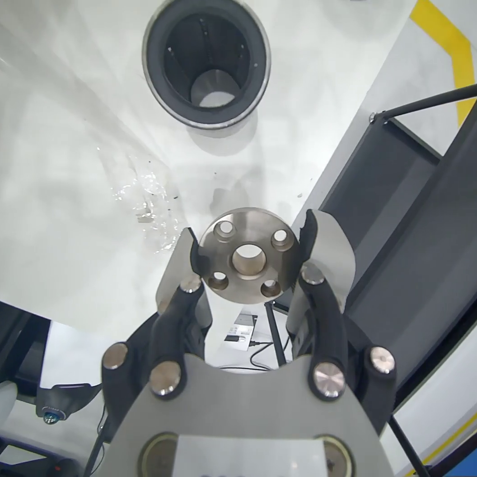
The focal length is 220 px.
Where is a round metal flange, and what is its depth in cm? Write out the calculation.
Location: (248, 261)
Opposite edges: (249, 208), (249, 303)
Apparent span = 303 − 208 = 95 px
True span ≈ 5.0 cm
Distance from the camera = focal length × true span / apparent span = 220 × 5.0 / 95 = 11.6 cm
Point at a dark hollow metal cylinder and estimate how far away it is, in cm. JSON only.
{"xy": [206, 63], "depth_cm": 12.7}
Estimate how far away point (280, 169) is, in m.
0.167
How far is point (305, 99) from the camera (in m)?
0.150
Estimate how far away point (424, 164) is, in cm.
78.0
